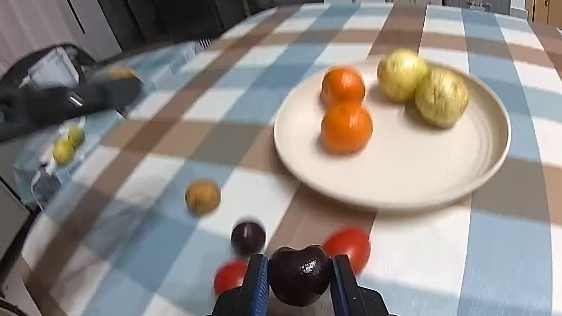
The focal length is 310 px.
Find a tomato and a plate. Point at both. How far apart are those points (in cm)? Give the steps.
Tomato: at (349, 241), depth ≈ 17.4 cm
Plate: at (410, 166), depth ≈ 22.8 cm
Difference in the image plane ≈ 7.5 cm
Depth difference = 22.8 − 17.4 = 5.4 cm
Distance = √(difference in the image plane² + depth difference²) = √(7.5² + 5.4²) = 9.2 cm
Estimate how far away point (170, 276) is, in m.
0.212
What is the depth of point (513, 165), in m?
0.207
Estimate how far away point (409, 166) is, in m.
0.229
